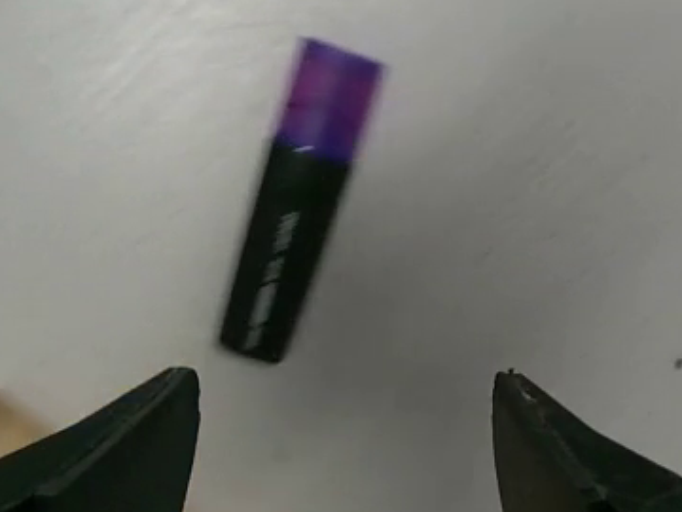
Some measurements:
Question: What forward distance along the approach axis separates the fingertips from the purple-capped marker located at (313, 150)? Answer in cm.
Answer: 10.0 centimetres

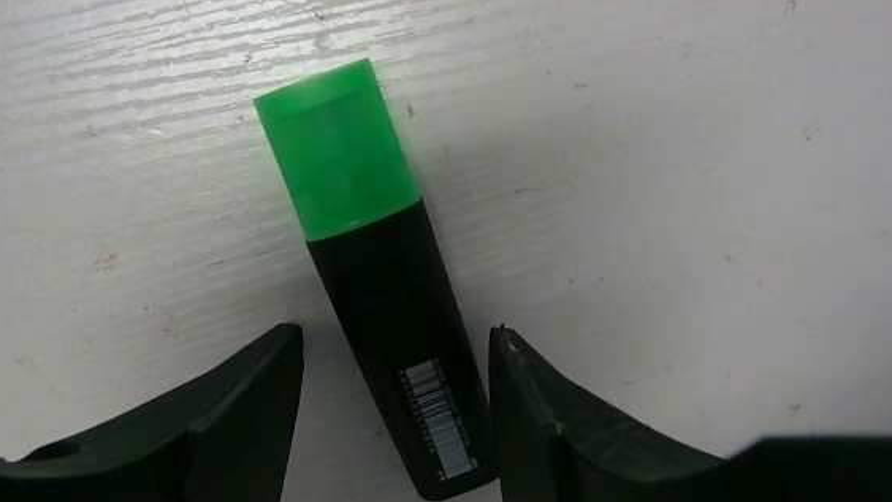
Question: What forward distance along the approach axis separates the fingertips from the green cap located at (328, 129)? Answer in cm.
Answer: 2.1 centimetres

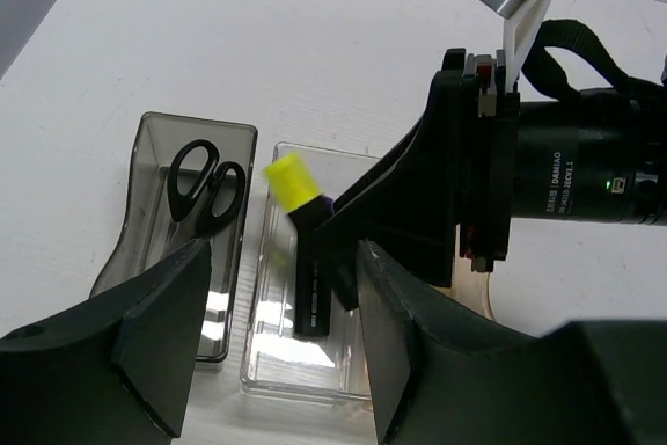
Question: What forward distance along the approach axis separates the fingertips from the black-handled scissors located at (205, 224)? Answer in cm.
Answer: 11.4 centimetres

